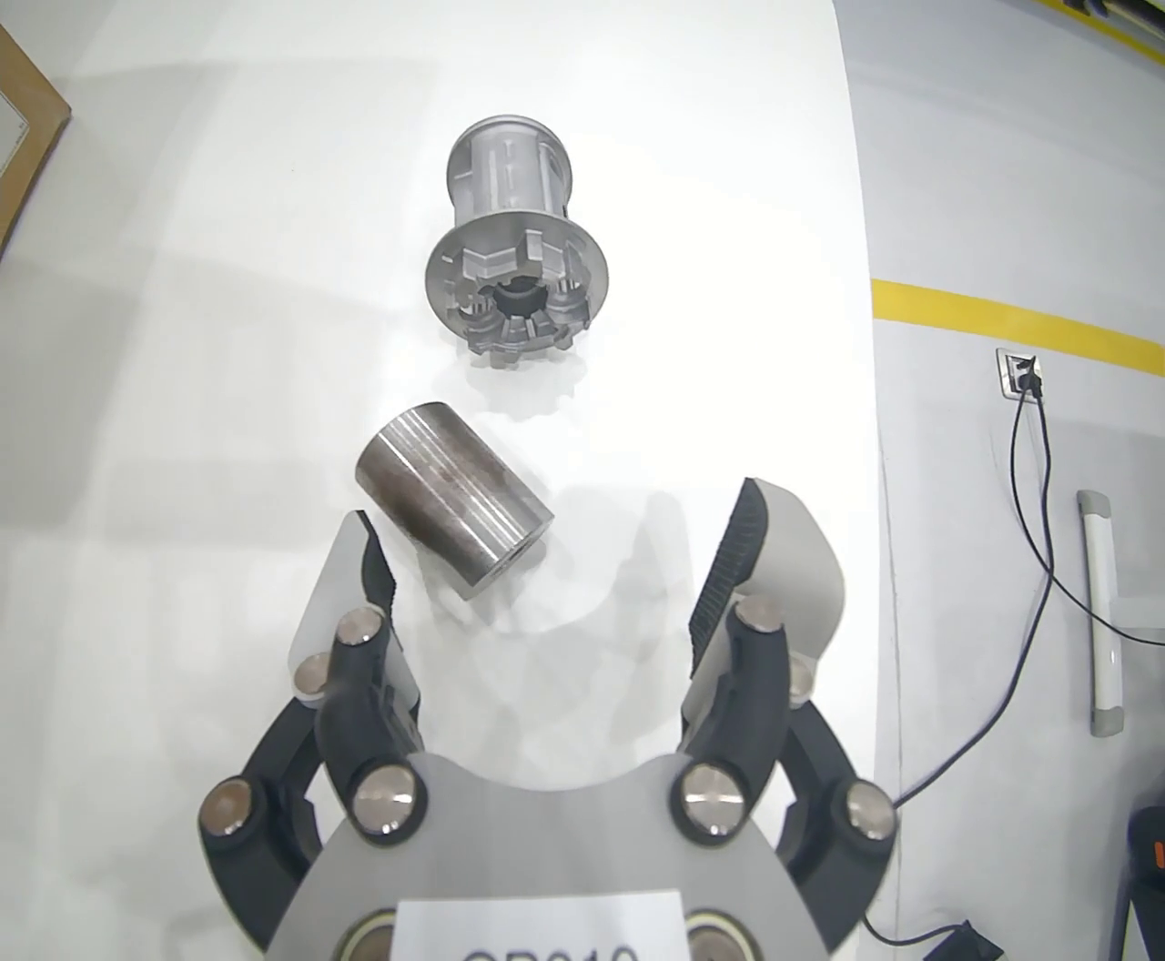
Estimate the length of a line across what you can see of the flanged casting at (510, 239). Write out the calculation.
Real size ≈ 4.6 cm
Edges: (425, 270), (568, 218)
Apparent size = √((568 − 425)² + (270 − 218)²) = 152 px
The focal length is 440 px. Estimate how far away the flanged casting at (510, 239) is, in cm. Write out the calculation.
Depth = focal length × real size ÷ apparent size = 440 × 4.6 ÷ 152 = 13.3 cm
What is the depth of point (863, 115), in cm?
107.0
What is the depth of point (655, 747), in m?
0.147
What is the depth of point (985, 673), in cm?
74.4
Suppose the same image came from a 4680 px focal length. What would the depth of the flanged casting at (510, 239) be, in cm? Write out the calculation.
Depth = focal length × real size ÷ apparent size = 4680 × 4.6 ÷ 152 = 141.6 cm
